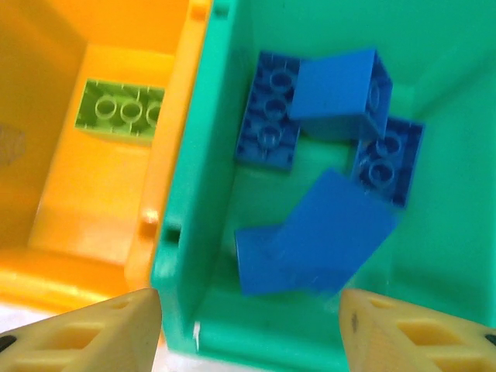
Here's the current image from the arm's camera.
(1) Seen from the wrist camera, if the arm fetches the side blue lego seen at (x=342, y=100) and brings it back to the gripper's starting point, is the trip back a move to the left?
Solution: Yes.
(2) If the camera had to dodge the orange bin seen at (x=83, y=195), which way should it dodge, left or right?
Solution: Right.
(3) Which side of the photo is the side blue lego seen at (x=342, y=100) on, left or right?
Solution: Right.
